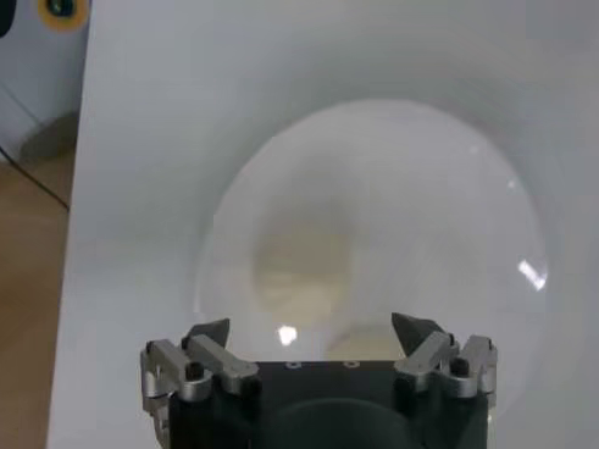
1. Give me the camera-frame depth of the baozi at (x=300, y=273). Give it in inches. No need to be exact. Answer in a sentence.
In this image, the depth of the baozi at (x=300, y=273) is roughly 13 inches.
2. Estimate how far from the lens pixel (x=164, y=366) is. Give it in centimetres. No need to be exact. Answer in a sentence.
The estimated depth of pixel (x=164, y=366) from the camera is 16 centimetres.
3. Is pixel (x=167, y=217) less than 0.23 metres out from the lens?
no
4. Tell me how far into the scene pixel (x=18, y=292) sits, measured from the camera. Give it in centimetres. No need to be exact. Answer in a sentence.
Pixel (x=18, y=292) has a depth from the camera of 97 centimetres.
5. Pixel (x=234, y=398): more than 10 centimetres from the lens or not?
yes
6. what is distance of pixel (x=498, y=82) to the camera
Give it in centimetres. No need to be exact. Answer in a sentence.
The depth of pixel (x=498, y=82) is 38 centimetres.
